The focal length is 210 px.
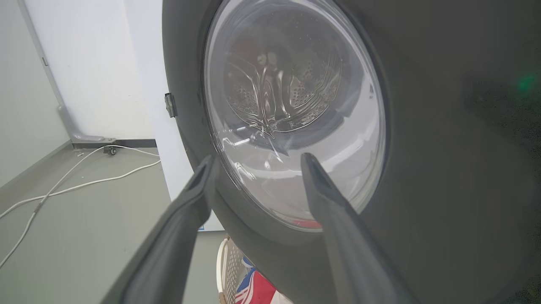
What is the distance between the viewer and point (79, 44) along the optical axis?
2.793ft

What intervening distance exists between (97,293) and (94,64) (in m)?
0.913

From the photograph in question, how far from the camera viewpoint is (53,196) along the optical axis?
31.40 inches

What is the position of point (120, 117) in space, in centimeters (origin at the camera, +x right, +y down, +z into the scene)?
(-75.7, -14.6, 104.4)

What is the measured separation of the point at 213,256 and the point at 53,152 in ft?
3.188

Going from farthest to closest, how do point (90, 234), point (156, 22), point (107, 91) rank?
point (107, 91)
point (90, 234)
point (156, 22)

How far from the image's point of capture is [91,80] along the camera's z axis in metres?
0.935

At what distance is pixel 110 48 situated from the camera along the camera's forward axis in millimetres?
873

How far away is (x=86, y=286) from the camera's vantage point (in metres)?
0.522

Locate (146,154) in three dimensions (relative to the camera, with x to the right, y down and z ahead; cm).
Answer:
(-64.4, 4.4, 108.0)

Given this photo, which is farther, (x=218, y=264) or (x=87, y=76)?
(x=87, y=76)

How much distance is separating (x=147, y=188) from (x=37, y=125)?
562mm

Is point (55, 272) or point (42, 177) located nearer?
point (55, 272)

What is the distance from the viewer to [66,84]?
36.59 inches

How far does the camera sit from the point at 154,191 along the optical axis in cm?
84.3

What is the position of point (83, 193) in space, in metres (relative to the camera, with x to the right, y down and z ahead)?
(-0.759, 0.195, 0.822)

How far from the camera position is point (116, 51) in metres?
0.882

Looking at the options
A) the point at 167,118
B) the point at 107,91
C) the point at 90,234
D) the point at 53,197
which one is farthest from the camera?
the point at 107,91

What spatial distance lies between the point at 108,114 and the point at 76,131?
8.28 inches

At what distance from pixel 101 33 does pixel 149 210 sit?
76.7cm

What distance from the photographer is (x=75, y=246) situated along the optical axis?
0.619m

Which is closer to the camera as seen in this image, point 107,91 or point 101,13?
point 101,13

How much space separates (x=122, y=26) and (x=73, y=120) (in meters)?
0.572
